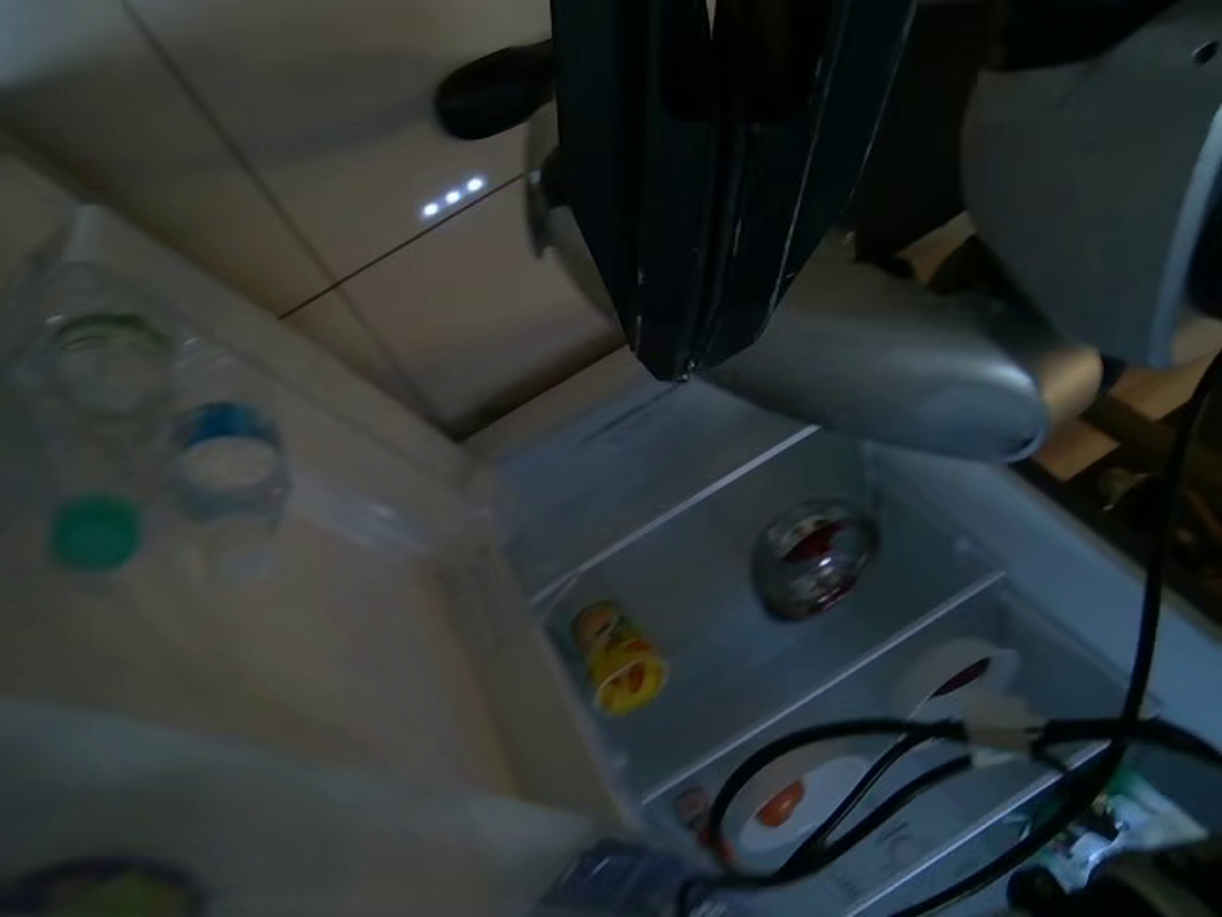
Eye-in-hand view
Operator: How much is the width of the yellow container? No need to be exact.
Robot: About 7cm.
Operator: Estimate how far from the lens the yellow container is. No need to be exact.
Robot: About 75cm.
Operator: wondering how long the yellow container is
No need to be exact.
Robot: About 11cm.
